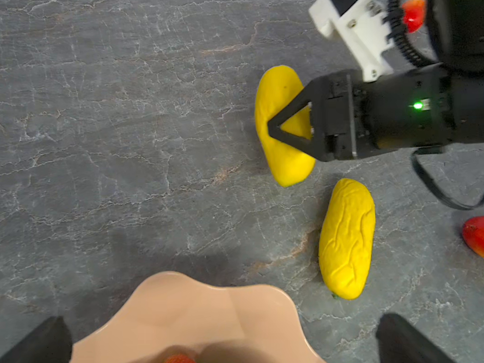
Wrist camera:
### Horizontal alignment with the peach scalloped plastic bowl at (176, 307) requires moving which way, left or right?
Left

### teleop check: sideways distance from claw to the ribbed yellow fruit at (347, 238)? Round it. Don't use digits.
Thirteen centimetres right

### Tool tip moves 9.3 centimetres along its heading. Still short of the ribbed yellow fruit at (347, 238) afterwards?
Yes

